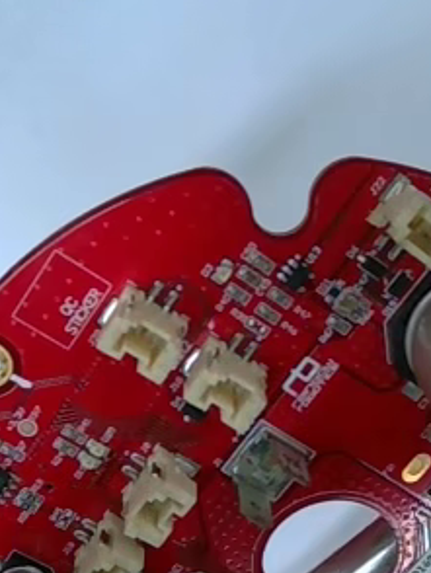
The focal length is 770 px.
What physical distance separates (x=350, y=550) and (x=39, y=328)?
12.6cm

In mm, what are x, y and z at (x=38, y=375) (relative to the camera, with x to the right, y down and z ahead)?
(-21, 11, 93)

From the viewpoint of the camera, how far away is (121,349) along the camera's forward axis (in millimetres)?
90

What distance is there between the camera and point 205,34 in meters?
0.154

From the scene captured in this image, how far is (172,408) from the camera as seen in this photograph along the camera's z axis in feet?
0.312

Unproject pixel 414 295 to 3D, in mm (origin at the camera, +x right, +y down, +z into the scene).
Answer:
(24, 1, 92)

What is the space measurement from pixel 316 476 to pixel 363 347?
0.061ft

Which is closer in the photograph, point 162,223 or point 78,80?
point 162,223

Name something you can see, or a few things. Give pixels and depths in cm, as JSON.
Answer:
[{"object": "round red circuit board", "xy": [279, 462], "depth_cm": 9.7}]

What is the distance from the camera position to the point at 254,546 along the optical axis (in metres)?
0.101

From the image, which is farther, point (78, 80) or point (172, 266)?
point (78, 80)

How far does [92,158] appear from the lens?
0.515 feet

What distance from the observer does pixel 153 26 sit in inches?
5.99

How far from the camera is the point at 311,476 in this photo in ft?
0.322

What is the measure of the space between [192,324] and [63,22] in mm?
83

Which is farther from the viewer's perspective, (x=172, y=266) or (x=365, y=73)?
(x=365, y=73)

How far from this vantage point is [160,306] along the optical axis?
91 millimetres

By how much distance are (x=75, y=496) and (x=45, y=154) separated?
3.13 inches
